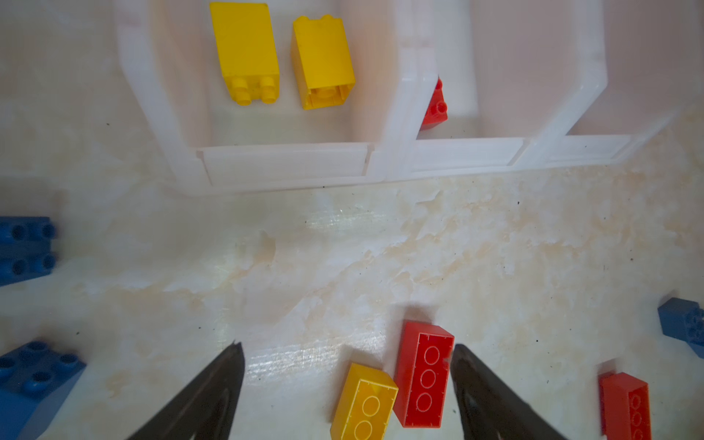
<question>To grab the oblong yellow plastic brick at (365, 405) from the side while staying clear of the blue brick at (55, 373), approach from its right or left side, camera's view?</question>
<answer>Right</answer>
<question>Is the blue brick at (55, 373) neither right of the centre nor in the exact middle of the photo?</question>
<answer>Yes</answer>
